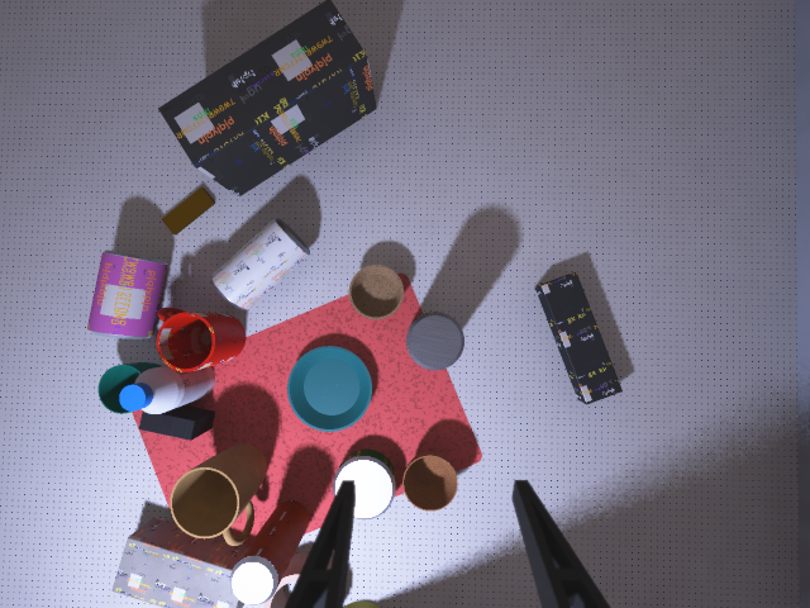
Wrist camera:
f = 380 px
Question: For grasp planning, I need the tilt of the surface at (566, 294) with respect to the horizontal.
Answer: 0 deg

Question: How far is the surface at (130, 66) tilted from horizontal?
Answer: 0 deg

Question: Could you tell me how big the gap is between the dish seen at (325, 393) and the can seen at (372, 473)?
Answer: 0.04 m

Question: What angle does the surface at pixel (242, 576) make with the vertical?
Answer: 89 deg

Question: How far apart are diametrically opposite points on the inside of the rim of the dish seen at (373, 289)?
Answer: 0.07 m

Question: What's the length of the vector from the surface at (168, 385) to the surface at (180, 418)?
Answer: 0.07 m

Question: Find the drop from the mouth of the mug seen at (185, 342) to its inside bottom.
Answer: 0.09 m

